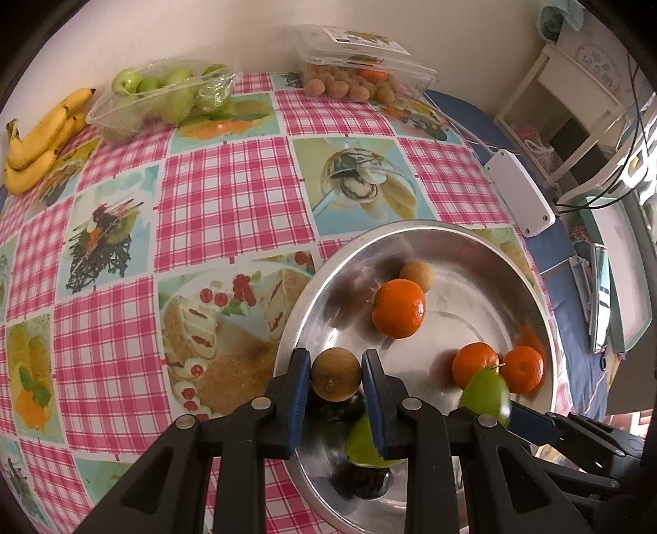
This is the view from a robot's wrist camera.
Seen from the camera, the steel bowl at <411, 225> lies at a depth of 16 centimeters.
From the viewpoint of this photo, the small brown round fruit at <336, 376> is 11 centimeters away.
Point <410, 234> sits 16 centimeters from the camera.
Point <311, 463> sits 11 centimeters from the camera.
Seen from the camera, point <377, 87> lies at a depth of 26 centimeters.
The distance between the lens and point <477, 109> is 38 centimeters.
